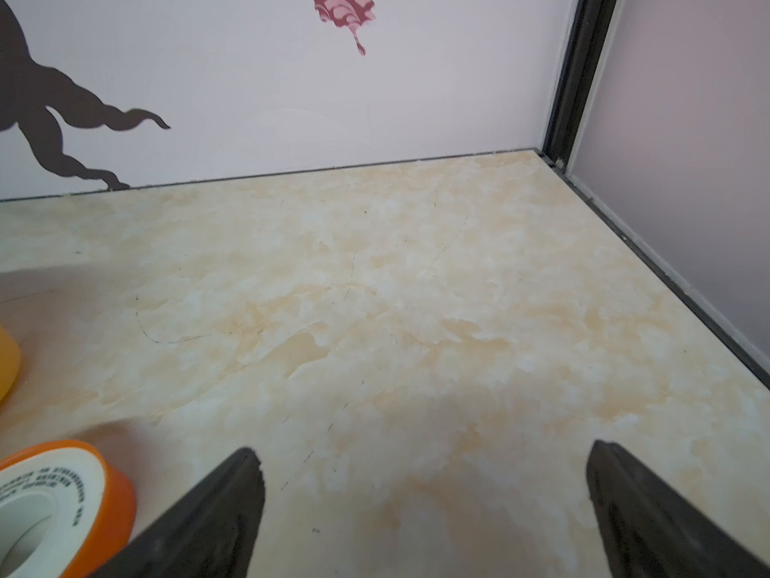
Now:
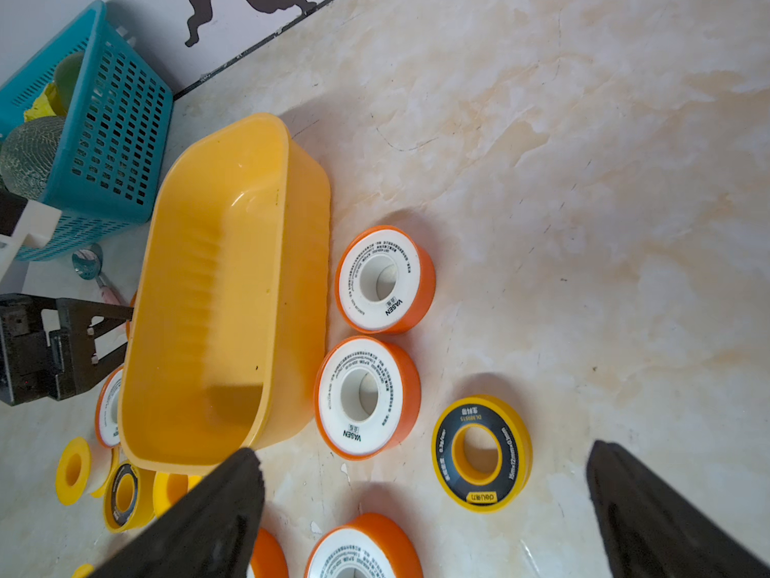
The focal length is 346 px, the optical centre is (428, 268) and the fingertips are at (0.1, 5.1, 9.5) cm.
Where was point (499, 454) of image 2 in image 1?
out of view
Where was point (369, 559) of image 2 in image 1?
out of view
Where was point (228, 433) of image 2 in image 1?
out of view
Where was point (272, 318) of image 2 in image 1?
out of view
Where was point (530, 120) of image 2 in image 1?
[314, 333]
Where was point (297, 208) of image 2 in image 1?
out of view
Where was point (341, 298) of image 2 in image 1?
out of view
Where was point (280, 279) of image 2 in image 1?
out of view
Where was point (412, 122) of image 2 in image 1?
[185, 313]
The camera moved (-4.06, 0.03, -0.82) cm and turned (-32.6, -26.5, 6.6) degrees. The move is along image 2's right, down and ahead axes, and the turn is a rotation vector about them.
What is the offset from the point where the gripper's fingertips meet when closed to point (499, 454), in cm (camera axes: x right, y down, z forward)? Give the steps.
Match in image 1: out of view, so can't triangulate
Depth by eye ≈ 19.1 cm
Right of the camera ≈ 4.0 cm
Down from the camera ≈ 9.6 cm
From the fingertips = (right, down, depth) - fingertips = (4.0, 9.6, 19.1) - (0.1, 5.1, 9.5) = (3.9, 4.5, 9.6) cm
Would the fingertips close on that exact spot? no
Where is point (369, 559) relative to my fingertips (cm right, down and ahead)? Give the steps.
Match in image 1: out of view, so can't triangulate
Depth by eye ≈ 20.2 cm
Right of the camera ≈ -3.4 cm
Down from the camera ≈ 15.9 cm
From the fingertips = (right, down, depth) - fingertips = (-3.4, 15.9, 20.2) - (0.1, 5.1, 9.5) = (-3.5, 10.8, 10.7) cm
Would the fingertips close on that exact spot? no
